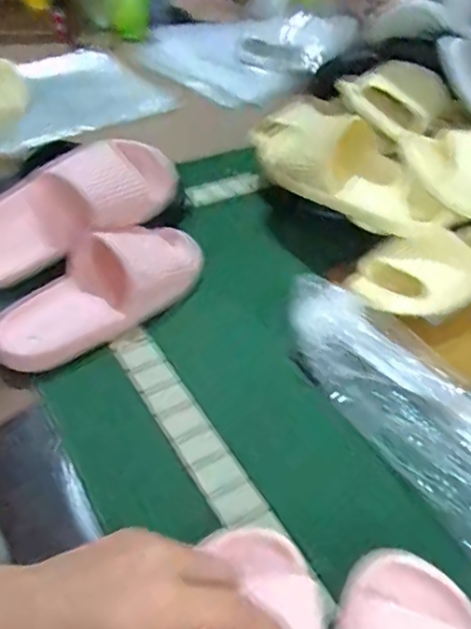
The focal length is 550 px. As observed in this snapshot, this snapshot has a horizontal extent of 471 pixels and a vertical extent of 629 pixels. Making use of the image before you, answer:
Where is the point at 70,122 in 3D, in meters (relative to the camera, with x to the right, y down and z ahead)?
(-0.326, -0.378, 1.088)

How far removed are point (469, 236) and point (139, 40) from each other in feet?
3.73

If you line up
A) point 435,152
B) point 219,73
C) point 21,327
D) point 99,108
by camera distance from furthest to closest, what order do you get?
1. point 219,73
2. point 99,108
3. point 435,152
4. point 21,327

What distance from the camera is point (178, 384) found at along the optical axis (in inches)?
21.31

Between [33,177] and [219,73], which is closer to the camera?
[33,177]

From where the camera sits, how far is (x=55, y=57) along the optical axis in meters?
1.22

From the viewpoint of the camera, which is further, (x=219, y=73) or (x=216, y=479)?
(x=219, y=73)

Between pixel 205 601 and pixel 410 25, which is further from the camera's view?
pixel 410 25

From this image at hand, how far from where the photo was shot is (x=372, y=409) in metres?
0.53

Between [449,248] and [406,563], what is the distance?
0.38 meters

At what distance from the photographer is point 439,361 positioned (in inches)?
22.14

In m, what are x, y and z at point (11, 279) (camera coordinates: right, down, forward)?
(-0.256, -0.040, 0.629)

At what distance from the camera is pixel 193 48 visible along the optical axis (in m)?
1.35

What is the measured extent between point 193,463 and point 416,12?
2.113 ft

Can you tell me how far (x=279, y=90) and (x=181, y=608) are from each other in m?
1.30

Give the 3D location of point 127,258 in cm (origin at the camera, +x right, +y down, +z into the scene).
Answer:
(-11.9, -6.2, 60.9)

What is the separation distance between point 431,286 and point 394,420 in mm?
173

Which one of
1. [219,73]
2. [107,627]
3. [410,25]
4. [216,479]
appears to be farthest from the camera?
[219,73]

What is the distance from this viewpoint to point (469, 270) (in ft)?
2.17

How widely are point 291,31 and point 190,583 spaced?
50.82 inches

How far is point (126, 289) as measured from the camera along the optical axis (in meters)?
0.60

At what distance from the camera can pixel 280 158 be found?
0.76 metres

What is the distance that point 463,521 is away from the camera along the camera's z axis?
46.1cm
